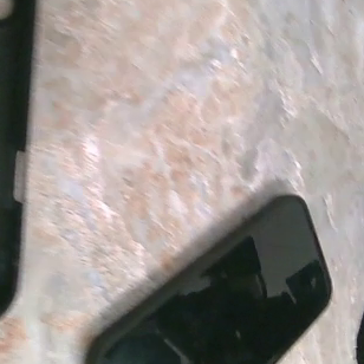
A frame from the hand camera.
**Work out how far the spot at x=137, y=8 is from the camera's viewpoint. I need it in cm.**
20.5

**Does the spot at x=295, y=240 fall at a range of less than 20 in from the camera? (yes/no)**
Yes.

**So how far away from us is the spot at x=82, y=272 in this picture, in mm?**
187

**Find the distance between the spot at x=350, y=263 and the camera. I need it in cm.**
31.9

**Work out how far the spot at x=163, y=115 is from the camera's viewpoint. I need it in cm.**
21.5

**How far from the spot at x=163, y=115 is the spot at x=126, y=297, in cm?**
8.4

